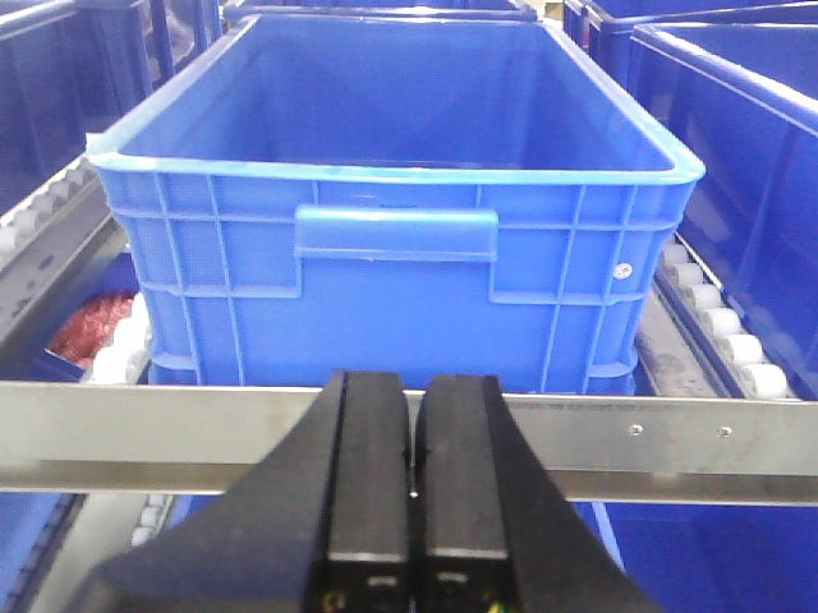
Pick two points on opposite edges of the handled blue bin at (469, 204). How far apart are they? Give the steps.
Real size ≈ 30.2 cm
Opposite edges: (108, 196), (681, 209)
Size in the image = √((681 - 108)² + (209 - 196)²) = 573 px
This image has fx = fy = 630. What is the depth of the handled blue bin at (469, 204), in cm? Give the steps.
Distance from the camera = focal length · real size / size in the image = 630 · 30.2 / 573 = 33.2 cm
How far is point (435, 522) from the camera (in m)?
0.08
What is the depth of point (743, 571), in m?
0.86
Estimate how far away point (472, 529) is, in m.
0.08
